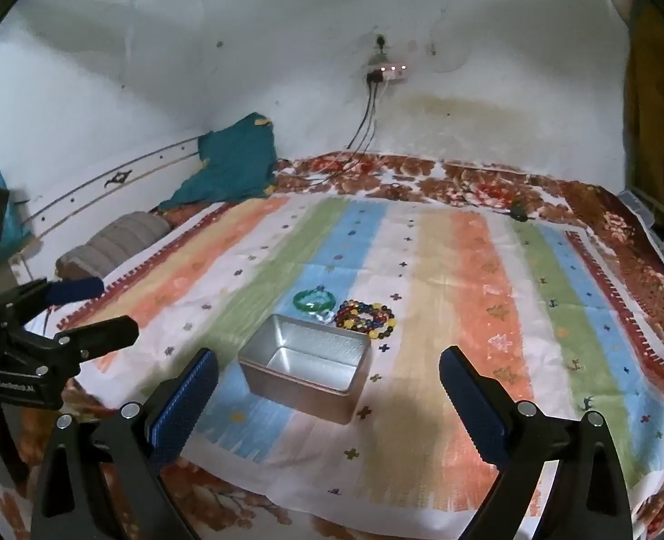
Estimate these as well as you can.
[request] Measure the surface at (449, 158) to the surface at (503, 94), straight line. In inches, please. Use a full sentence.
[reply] The 3D distance between the surface at (449, 158) and the surface at (503, 94) comes to 14.7 inches.
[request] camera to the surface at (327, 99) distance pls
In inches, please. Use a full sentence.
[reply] The depth at the surface at (327, 99) is 41.1 inches.
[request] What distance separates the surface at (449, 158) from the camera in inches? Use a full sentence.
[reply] The photo places the surface at (449, 158) at a depth of 39.7 inches.
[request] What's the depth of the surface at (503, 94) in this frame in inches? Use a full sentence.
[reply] In this image, the depth of the surface at (503, 94) is roughly 30.6 inches.
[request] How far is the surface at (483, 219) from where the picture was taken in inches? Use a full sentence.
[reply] The surface at (483, 219) is at a depth of 28.9 inches.
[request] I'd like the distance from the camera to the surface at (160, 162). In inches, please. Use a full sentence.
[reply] The photo places the surface at (160, 162) at a depth of 41.0 inches.
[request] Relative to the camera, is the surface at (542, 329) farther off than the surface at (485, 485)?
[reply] yes
